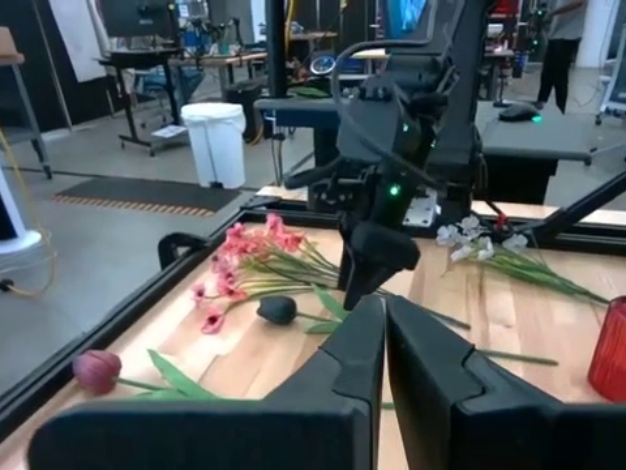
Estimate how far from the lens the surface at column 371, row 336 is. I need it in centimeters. Approx. 7.9 centimeters.
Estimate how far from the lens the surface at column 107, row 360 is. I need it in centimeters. Approx. 42.5 centimeters.
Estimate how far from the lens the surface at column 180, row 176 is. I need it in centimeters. Approx. 368.5 centimeters.
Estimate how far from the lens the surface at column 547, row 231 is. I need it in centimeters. Approx. 61.2 centimeters.
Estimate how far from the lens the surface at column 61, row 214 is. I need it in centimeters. Approx. 309.6 centimeters.
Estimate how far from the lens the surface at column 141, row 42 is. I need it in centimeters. Approx. 410.3 centimeters.
